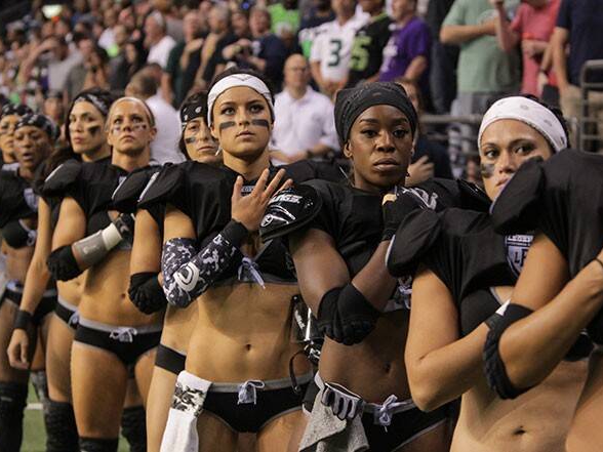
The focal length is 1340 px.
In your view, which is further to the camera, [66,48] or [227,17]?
[66,48]

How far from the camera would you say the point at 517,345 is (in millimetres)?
2782

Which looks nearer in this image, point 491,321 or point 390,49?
point 491,321

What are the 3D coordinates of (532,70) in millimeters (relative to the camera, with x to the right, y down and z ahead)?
(1616, -1089, 9362)

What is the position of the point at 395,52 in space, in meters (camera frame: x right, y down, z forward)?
(0.73, -1.35, 10.45)

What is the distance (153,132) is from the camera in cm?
636

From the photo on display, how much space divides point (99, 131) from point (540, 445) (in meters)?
3.89

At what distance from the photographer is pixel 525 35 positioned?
9.41 m

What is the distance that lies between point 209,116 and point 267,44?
7248 mm

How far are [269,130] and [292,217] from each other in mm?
1047

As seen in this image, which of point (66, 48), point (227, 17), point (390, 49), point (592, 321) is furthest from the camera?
point (66, 48)

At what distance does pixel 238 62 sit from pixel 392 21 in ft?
6.03

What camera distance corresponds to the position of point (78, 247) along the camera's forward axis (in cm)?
605

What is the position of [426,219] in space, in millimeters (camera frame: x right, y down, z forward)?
(307, -15, 3303)

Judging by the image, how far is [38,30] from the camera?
21775 millimetres

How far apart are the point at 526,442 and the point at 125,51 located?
12.6 meters

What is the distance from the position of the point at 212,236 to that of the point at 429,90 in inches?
249

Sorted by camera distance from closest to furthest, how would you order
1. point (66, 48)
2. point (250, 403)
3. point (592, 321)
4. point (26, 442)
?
point (592, 321), point (250, 403), point (26, 442), point (66, 48)

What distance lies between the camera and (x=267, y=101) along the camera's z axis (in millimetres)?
5074

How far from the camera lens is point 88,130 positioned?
6662 millimetres

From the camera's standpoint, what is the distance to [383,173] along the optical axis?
4.22m

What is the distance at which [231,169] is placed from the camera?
16.4ft
